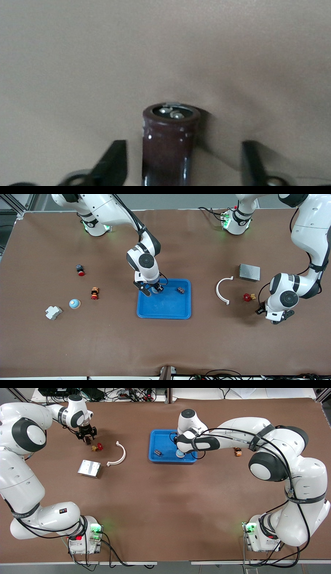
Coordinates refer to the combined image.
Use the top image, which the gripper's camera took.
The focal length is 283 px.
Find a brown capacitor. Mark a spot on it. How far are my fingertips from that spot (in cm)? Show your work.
Where the fingertips would meet: at (183, 163), depth ≈ 16.4 cm
Brown capacitor: at (170, 163), depth ≈ 13.6 cm
Forward = object depth - fingertip depth = 13.6 - 16.4 = -2.8 cm
Right of the fingertips ≈ -0.4 cm
Down from the fingertips ≈ -1.1 cm
Total distance = sqrt(forward^2 + right^2 + down^2) = sqrt((-2.8)^2 + (-0.4)^2 + (-1.1)^2) = 3.0 cm
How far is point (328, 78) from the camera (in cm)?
13.8
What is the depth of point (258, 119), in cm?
14.9
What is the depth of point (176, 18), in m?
0.154
